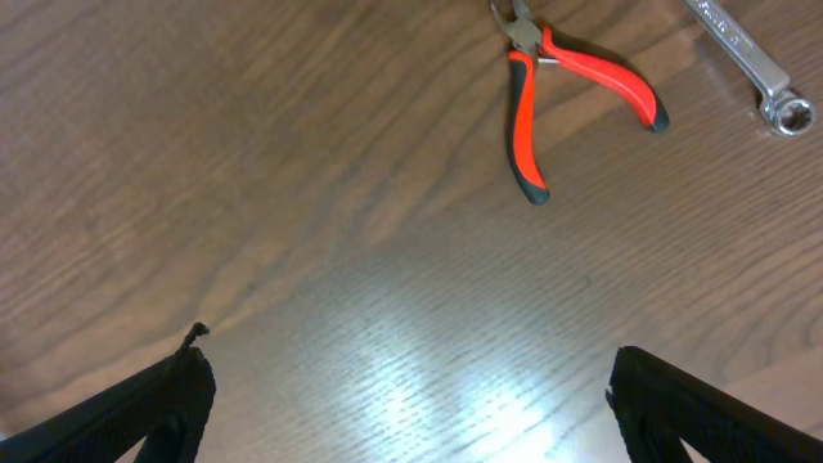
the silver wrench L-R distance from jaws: 19.5 cm to the right
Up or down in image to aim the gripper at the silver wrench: up
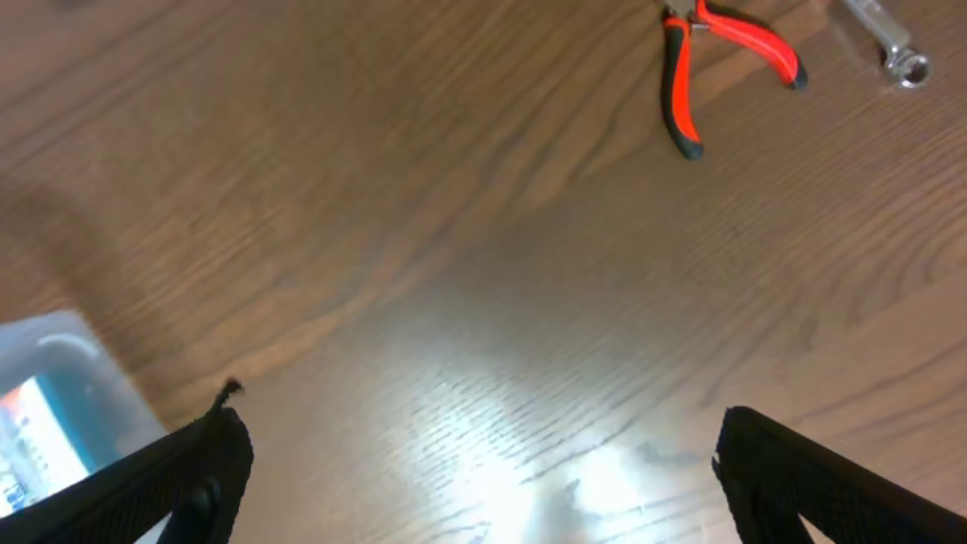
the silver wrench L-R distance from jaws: 24.5 cm to the right
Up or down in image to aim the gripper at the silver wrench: up
